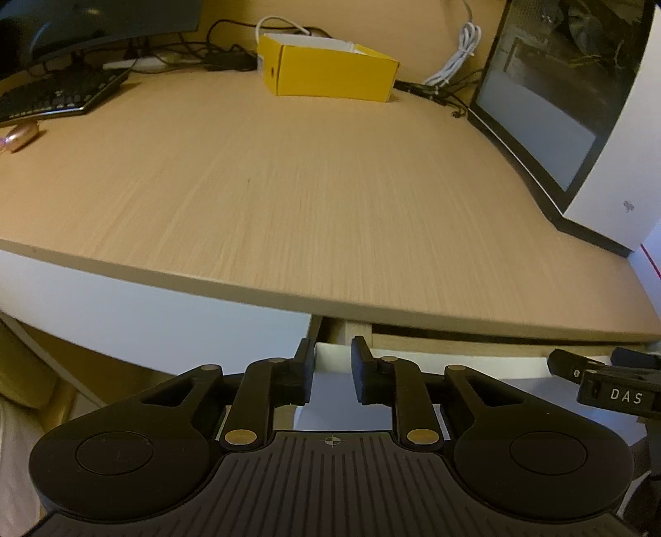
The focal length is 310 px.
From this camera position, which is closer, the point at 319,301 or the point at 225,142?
the point at 319,301

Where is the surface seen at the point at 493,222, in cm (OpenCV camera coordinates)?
(14.0, -4.4, 24.4)

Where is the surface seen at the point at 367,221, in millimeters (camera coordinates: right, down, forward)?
(23, -34, 206)

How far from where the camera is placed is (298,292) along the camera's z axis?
15.6 centimetres

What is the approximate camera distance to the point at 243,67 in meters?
0.442

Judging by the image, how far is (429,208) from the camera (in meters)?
0.234

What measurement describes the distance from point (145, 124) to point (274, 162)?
0.165 metres

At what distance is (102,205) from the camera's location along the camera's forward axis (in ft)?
0.550

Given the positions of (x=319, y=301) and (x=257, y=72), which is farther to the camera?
(x=257, y=72)

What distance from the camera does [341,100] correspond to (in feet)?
1.237

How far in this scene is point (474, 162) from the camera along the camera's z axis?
0.332 m

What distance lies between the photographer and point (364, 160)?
264mm

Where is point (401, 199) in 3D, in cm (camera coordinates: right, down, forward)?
(5.3, -5.7, 23.3)

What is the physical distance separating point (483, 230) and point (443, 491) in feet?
0.746

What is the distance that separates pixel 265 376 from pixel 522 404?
0.073 metres

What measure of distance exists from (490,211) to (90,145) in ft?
1.298

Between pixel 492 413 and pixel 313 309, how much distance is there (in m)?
0.110

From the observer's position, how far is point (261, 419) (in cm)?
6.6

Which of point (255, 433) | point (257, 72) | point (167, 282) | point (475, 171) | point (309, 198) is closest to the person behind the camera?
point (255, 433)

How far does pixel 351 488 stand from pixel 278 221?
164 mm

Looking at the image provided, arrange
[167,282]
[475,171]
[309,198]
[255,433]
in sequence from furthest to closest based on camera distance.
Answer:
1. [475,171]
2. [309,198]
3. [167,282]
4. [255,433]

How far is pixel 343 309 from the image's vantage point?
0.523 feet

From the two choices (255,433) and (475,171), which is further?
(475,171)
